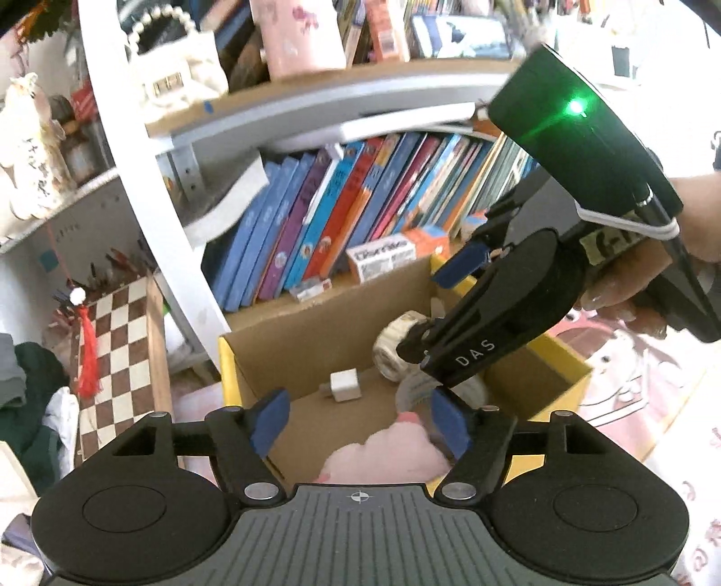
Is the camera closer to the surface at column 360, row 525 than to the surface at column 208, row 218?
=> yes
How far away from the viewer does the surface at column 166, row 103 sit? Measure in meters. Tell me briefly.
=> It's 0.257 m away.
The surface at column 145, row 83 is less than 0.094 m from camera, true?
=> no
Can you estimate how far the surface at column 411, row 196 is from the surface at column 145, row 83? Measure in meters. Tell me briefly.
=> ~0.393 m
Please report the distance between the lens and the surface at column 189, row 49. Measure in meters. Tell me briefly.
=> I'd estimate 0.235 m.
